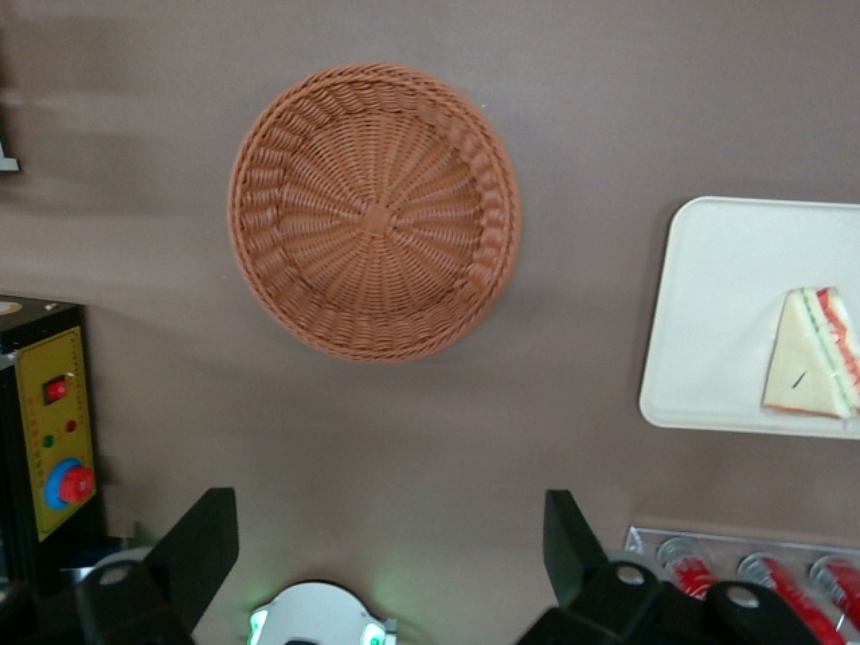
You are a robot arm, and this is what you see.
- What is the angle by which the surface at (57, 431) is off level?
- 89 deg
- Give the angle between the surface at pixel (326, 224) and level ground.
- 3 deg
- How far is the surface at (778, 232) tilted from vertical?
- 89 deg
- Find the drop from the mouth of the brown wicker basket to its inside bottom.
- 4 centimetres
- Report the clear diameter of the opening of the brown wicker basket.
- 27 centimetres
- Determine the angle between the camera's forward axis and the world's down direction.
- 16 deg
